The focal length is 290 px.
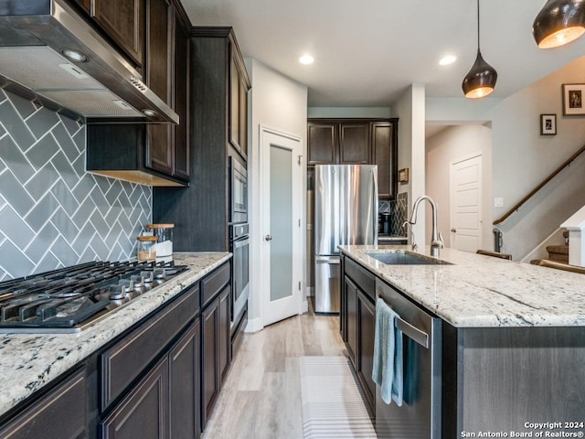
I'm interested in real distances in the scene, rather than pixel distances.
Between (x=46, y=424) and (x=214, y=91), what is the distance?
81.9 inches

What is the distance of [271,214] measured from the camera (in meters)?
3.18

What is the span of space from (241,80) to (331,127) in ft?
5.60

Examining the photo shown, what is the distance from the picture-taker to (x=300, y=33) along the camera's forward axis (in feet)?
8.41

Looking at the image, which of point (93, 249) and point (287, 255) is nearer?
point (93, 249)

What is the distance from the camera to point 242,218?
2.65 meters

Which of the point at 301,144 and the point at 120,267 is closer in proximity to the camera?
the point at 120,267

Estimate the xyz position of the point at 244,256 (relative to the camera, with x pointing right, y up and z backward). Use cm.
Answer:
(-44, -34, -263)

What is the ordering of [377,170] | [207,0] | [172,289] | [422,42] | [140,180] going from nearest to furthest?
[172,289]
[140,180]
[207,0]
[422,42]
[377,170]

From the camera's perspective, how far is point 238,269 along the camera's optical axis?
235cm

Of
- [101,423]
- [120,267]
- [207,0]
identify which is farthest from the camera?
[207,0]

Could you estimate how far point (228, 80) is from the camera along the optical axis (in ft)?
7.06

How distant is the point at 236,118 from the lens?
7.93 feet

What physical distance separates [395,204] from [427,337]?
353cm

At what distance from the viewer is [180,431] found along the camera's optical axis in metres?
1.13

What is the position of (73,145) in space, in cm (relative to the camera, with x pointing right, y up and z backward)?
(-103, 34, -135)

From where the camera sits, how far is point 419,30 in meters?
2.57

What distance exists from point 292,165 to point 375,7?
5.43 feet

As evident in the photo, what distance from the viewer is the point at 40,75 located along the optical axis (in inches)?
38.3

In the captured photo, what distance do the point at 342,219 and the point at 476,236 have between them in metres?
2.60

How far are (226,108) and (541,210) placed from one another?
4661 millimetres

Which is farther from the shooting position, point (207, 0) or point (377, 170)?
point (377, 170)

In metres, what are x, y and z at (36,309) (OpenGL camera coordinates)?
(-0.63, -0.22, -0.71)
